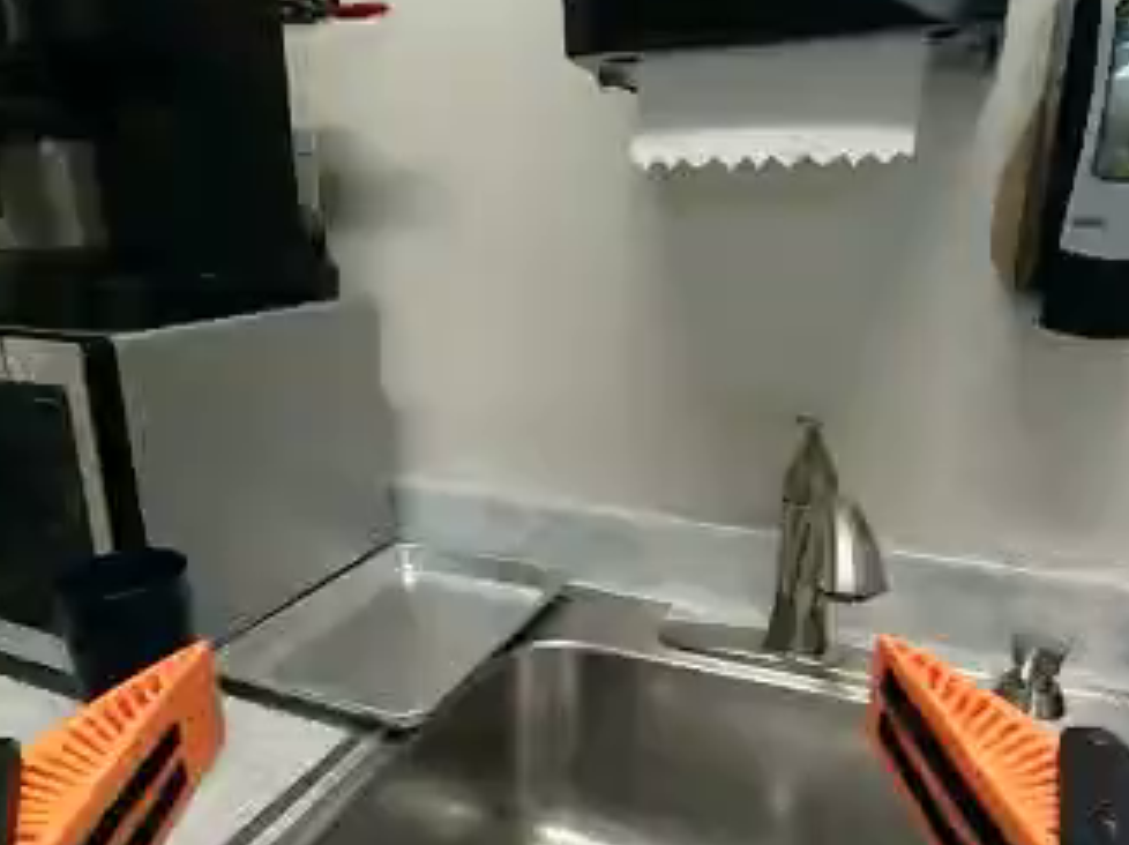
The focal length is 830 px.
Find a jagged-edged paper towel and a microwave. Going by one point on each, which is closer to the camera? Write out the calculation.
Jagged-edged paper towel: pixel (801, 102), depth ≈ 58.2 cm
Microwave: pixel (233, 441), depth ≈ 74.4 cm
Compare the depths: 58.2 < 74.4
Closer: jagged-edged paper towel
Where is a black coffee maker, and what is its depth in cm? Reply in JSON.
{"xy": [102, 109], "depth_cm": 72.1}
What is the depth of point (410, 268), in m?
0.964
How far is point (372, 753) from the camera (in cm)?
66.1
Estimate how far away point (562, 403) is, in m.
0.938
